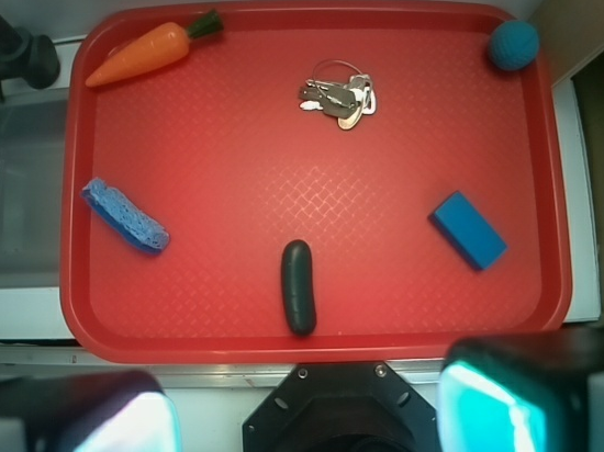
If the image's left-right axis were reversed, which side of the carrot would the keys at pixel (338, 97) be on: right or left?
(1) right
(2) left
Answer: 2
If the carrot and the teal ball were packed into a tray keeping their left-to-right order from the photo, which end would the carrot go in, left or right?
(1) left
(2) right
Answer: 1
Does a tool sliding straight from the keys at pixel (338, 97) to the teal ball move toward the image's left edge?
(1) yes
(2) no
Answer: 2
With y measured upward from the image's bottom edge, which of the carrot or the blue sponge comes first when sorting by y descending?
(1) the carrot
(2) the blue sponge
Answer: 1
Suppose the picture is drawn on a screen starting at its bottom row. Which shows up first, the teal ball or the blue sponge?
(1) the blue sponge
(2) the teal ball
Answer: 1
